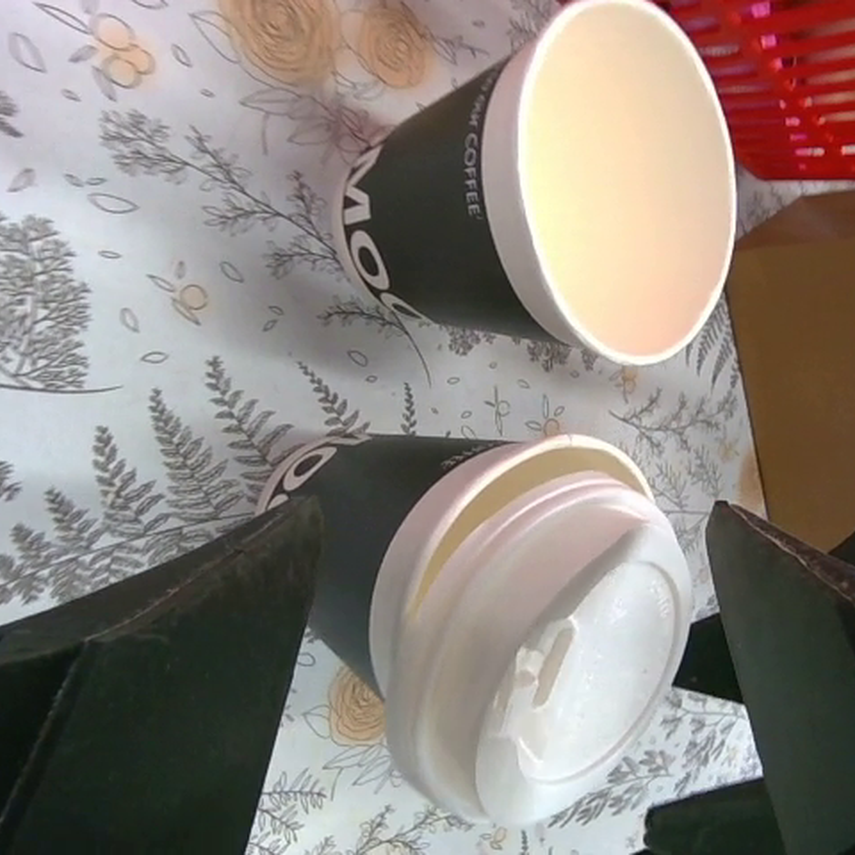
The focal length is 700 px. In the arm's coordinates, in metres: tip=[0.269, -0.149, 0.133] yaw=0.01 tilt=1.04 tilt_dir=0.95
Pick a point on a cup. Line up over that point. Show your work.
Cup: at (497, 196)
Spot straight below the gripper: (475, 509)
Offset right in the image ≈ 0.009 m
Offset up in the image ≈ 0.071 m
Image right, in the arm's axes = (cos(yaw), sin(yaw)) = (cos(0.01), sin(0.01)) = (1.000, 0.010)
Image up, in the arm's axes = (-sin(yaw), cos(yaw)) = (-0.010, 1.000)
Move = offset right × image right + offset up × image up = 0.009 × (1.000, 0.010) + 0.071 × (-0.010, 1.000) = (0.008, 0.071) m
Goal = tip + move = (0.269, -0.149) + (0.008, 0.071) = (0.277, -0.078) m
Distance to move = √(0.008² + 0.071²) = 0.071 m
Lined up before moving (within 0.02 m)? 0.071 ≥ 0.02, so no
